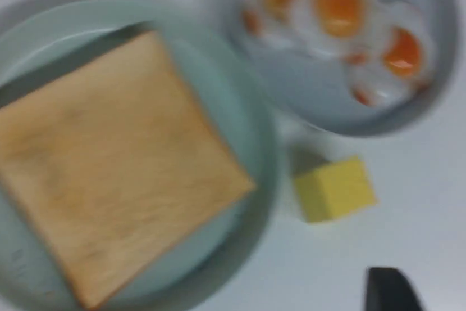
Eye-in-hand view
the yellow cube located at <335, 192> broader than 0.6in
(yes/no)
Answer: Yes.
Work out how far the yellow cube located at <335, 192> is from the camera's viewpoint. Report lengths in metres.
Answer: 0.316m.
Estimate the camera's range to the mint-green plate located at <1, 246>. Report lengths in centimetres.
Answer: 26.9cm.
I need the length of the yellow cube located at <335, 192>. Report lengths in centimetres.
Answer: 4.9cm.
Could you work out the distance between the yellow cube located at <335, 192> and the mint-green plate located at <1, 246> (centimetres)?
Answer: 19.1cm.
